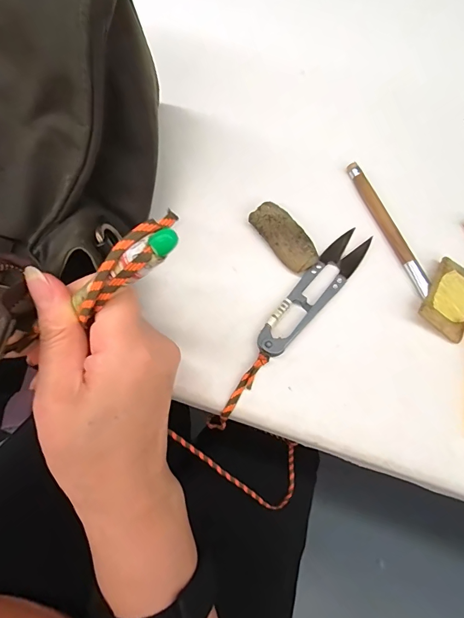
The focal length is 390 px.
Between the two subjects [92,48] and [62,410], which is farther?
[92,48]

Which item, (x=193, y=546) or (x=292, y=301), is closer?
(x=193, y=546)

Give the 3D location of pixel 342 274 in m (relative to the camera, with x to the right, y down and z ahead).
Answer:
(0.071, -0.022, 0.249)

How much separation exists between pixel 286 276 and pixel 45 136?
159mm

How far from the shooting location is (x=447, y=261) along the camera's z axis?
24.5 centimetres

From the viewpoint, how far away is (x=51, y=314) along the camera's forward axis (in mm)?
177

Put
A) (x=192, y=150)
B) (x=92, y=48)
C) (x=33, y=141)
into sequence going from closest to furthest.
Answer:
(x=92, y=48) < (x=33, y=141) < (x=192, y=150)

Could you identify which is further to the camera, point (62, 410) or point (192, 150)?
point (192, 150)

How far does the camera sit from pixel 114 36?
0.197 m

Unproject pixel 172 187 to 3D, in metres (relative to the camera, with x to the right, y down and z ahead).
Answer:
(-0.041, -0.084, 0.269)

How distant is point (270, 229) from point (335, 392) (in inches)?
4.26

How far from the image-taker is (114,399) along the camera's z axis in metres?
0.166

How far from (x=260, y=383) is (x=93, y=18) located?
205mm

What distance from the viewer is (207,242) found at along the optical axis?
25.8cm

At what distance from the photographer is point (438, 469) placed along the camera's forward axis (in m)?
0.214

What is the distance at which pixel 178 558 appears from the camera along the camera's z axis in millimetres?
195

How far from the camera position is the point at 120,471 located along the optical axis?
0.573 ft

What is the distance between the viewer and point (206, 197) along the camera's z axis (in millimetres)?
269

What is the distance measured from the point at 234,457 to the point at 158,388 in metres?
0.308

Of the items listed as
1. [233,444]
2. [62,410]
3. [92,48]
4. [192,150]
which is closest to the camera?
[62,410]

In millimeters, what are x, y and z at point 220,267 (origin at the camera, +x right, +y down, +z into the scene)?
(-8, -27, 253)

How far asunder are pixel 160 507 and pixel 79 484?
4.4 centimetres

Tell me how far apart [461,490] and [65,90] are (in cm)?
29.9
